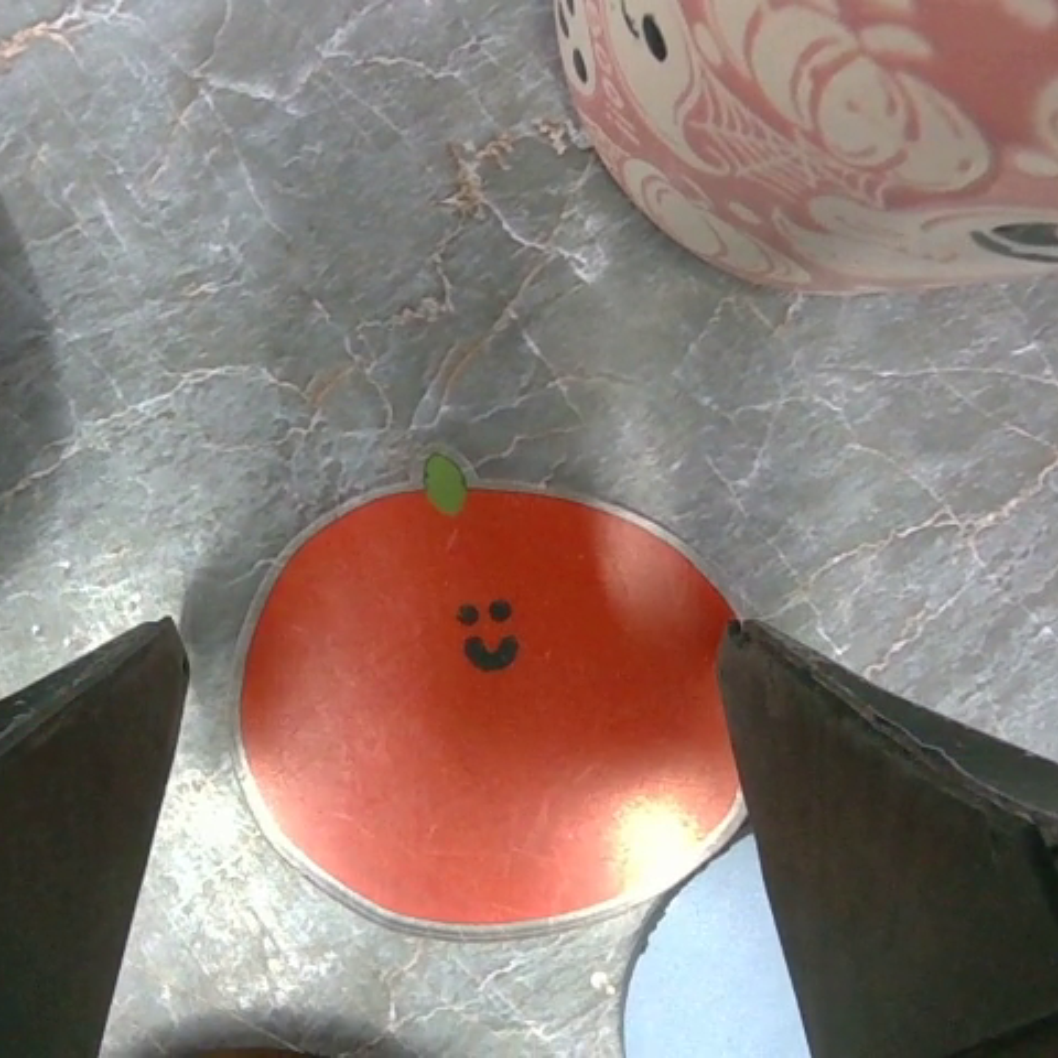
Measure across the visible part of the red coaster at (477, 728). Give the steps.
Actual size ≈ 7.8 cm
Opposite edges: (491, 488), (491, 931)
Size in the image = 931 - 488 = 443 px
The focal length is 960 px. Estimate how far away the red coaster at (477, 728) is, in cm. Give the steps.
Depth = focal length · actual size / size in the image = 960 · 7.8 / 443 = 16.9 cm
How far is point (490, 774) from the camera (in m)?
0.16
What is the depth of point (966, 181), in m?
0.07
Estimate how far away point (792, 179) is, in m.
0.09
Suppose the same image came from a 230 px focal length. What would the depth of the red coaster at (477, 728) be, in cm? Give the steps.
Depth = focal length · actual size / size in the image = 230 · 7.8 / 443 = 4.0 cm
